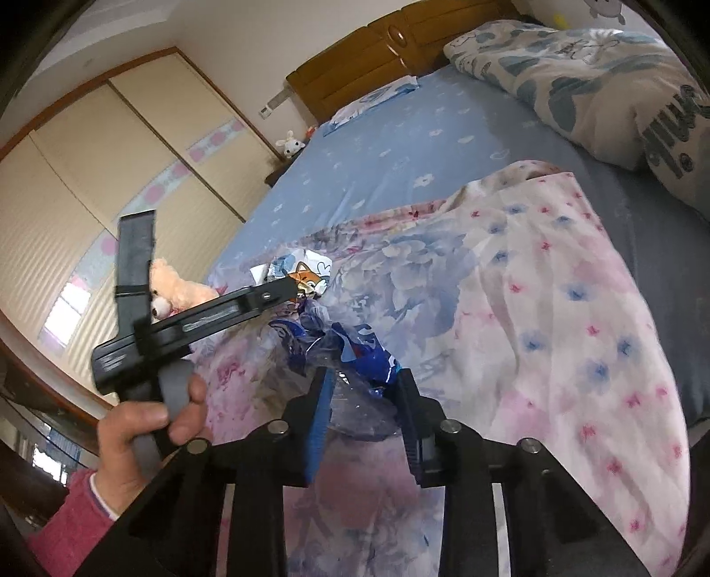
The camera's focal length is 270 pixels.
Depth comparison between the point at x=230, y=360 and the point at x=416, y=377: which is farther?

The point at x=230, y=360

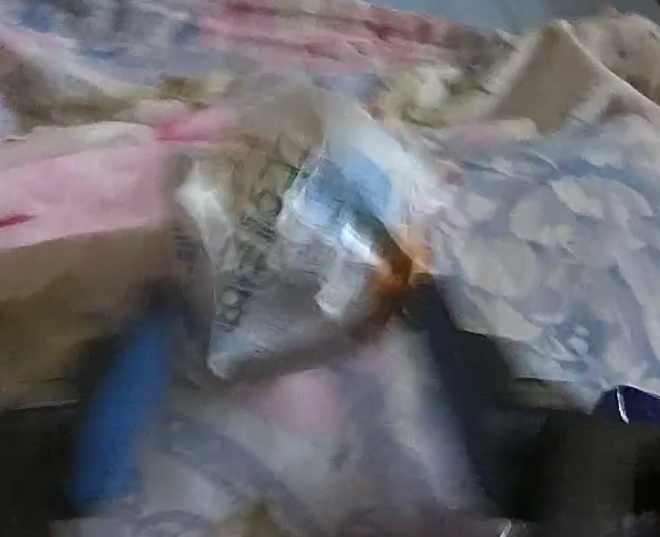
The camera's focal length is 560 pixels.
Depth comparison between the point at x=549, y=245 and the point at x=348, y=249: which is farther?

The point at x=549, y=245

